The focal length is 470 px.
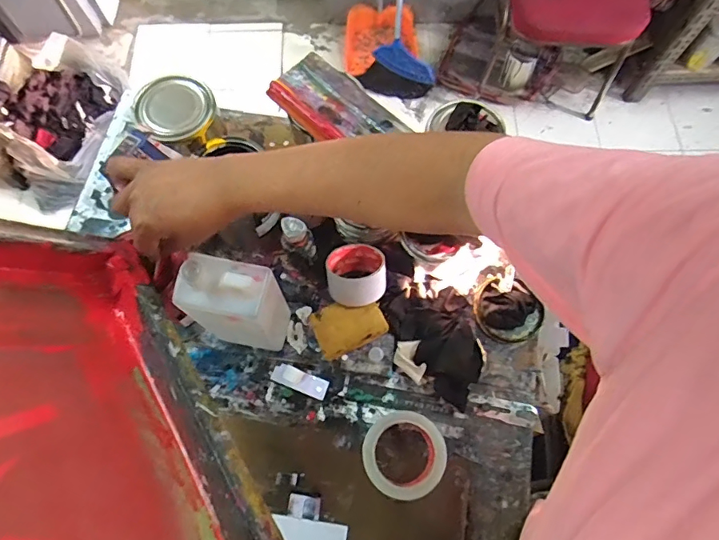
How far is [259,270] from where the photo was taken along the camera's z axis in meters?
0.511

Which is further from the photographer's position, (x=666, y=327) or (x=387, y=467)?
(x=387, y=467)

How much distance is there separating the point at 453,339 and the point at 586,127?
1.612 metres

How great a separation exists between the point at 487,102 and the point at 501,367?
1433 millimetres

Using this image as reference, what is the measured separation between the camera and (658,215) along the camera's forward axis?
0.806 feet

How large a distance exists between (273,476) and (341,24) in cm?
187.4

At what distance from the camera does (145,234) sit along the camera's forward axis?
0.451 metres

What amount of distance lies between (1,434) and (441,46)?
1.959 m

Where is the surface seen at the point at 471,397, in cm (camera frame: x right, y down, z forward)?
(15.9, 18.0, 66.9)

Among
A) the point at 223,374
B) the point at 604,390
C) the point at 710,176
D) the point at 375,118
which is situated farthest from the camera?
the point at 223,374

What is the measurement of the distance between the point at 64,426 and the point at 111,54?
2113mm

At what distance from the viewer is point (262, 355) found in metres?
0.684

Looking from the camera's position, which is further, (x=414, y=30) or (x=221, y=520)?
(x=414, y=30)

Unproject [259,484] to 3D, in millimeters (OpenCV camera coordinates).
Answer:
(-135, 290, 634)

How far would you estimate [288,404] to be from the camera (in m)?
0.664

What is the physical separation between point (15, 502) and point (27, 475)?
2.0 centimetres

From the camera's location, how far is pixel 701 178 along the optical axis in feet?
0.777

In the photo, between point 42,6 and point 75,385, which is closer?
point 75,385

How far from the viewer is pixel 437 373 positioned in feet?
2.166

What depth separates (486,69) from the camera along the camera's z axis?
6.233ft

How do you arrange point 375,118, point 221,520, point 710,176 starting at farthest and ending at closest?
1. point 375,118
2. point 221,520
3. point 710,176

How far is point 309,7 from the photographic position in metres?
1.971

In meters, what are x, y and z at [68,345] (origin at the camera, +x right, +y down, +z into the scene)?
(-0.282, 0.073, 0.455)
